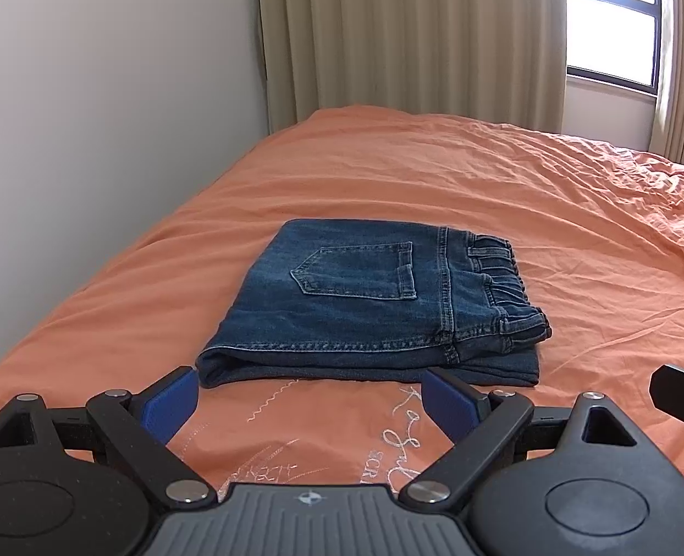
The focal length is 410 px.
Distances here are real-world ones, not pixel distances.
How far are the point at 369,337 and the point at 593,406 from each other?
31.0cm

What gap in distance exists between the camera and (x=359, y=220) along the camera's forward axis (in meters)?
0.570

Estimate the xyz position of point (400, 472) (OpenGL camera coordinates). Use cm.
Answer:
(4.9, -15.6, -30.5)

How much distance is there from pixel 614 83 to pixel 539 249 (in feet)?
5.337

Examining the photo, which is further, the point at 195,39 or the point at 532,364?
the point at 195,39

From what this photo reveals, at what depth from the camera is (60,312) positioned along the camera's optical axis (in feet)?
1.441

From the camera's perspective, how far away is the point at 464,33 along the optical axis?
4.784 ft

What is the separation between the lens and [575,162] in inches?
35.82

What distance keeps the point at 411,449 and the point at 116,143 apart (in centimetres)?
109.4

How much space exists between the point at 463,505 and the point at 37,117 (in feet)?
3.420

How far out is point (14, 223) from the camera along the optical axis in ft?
2.288

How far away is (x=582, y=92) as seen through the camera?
1.554 m

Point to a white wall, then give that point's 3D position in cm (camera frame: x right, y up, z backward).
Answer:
(60,99), at (-67.5, 43.9, -75.7)

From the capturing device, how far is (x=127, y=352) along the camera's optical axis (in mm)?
395

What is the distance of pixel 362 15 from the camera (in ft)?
5.052

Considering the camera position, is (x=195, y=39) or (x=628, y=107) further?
(x=628, y=107)

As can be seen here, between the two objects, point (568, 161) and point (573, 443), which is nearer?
point (573, 443)

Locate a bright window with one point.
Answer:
(610, 16)

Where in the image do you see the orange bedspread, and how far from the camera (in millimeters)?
[473, 181], 761 millimeters

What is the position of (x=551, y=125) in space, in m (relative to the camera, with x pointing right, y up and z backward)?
(0.941, 0.663, -1.563)
